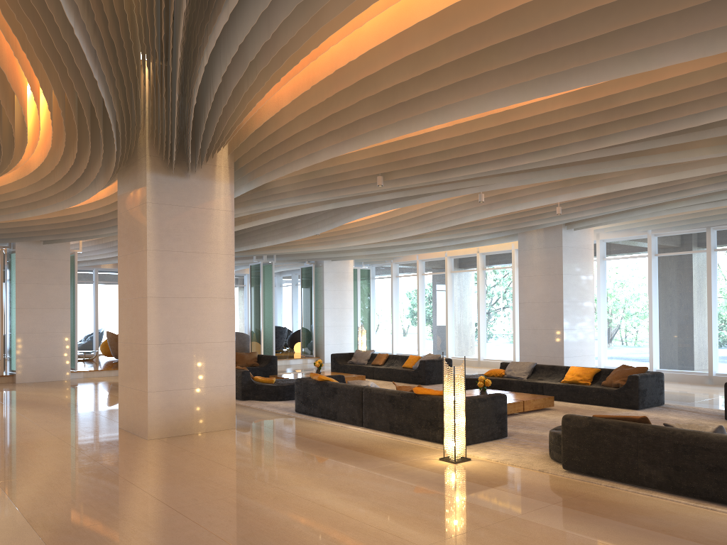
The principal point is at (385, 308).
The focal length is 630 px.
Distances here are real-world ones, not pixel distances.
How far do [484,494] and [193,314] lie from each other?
493cm

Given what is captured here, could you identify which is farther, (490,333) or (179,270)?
(490,333)

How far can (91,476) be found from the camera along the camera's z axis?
20.9 feet

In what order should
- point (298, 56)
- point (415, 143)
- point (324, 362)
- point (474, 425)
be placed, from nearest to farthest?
1. point (298, 56)
2. point (474, 425)
3. point (415, 143)
4. point (324, 362)

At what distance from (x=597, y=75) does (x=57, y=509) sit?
5.76 m

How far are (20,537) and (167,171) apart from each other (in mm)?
5226

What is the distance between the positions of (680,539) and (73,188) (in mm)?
9792

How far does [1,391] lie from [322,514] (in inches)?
473

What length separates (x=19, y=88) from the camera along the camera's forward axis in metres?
6.76

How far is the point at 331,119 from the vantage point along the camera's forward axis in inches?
276

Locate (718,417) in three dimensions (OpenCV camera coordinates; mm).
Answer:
(5043, 1646, 9520)

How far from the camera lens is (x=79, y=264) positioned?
22.8m

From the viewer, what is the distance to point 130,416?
8.81 meters

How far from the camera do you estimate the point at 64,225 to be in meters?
14.3

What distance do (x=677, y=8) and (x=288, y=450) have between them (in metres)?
5.85

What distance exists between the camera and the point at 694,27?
4467mm

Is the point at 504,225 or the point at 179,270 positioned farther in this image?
the point at 504,225

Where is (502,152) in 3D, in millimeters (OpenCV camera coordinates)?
(1481, -1983, 7969)

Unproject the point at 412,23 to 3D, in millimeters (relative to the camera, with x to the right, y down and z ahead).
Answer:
(220, -2281, 5022)

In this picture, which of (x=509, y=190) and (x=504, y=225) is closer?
(x=509, y=190)

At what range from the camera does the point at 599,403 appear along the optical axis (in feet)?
35.5

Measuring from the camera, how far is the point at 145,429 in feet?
27.3

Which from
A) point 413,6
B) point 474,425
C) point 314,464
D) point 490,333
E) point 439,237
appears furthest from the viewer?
point 490,333
